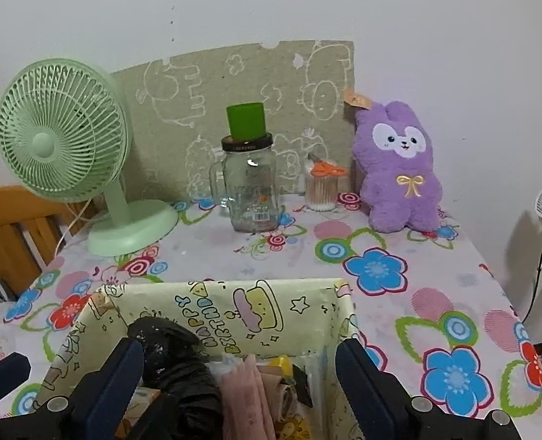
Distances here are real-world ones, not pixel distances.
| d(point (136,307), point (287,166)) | 407 mm |
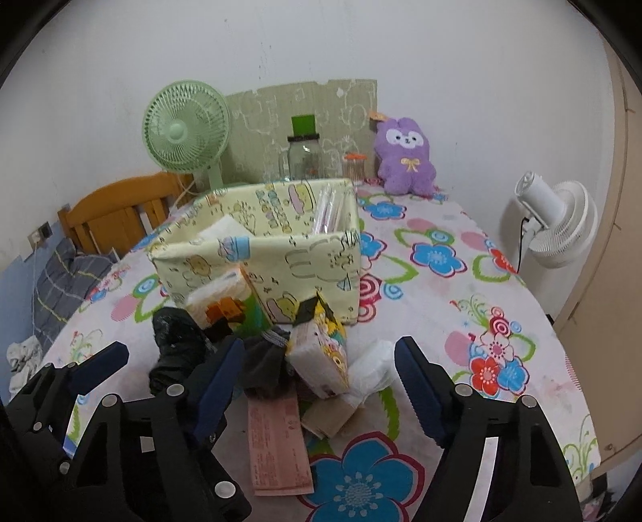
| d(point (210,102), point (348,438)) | 560 mm |
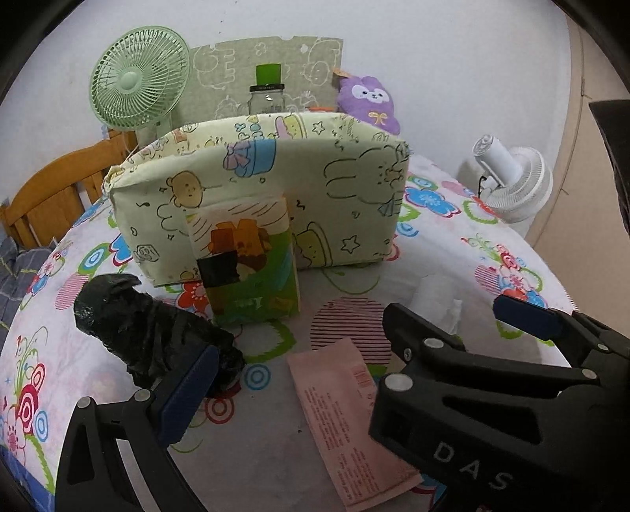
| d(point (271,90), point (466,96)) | 613 mm |
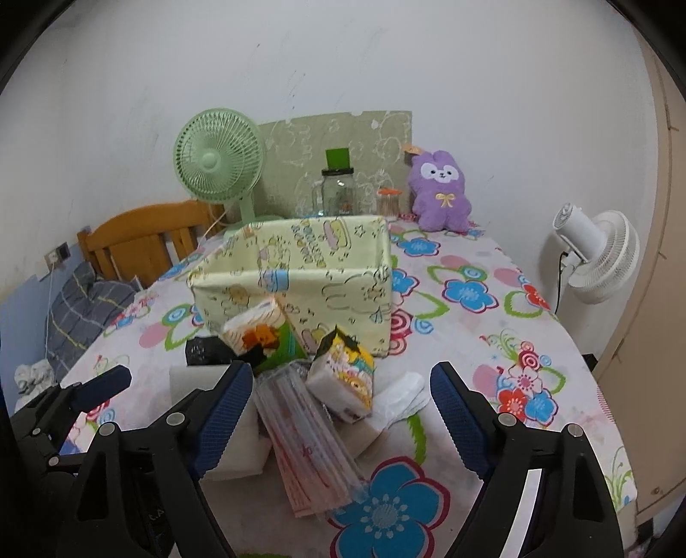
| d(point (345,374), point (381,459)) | 72 mm |
